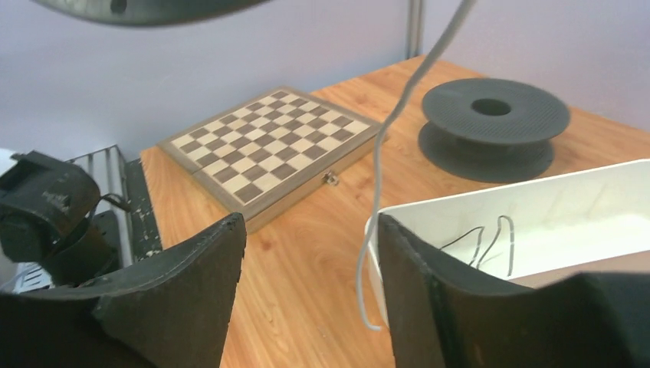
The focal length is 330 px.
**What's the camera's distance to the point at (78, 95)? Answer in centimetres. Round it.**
55 cm

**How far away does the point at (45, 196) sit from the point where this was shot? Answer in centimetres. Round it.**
30 cm

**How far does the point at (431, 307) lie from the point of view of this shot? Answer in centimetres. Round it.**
7 cm

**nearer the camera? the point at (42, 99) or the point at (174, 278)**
The point at (174, 278)

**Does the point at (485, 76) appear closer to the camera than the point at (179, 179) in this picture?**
Nope

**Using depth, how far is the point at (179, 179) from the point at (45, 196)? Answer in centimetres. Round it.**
23 cm

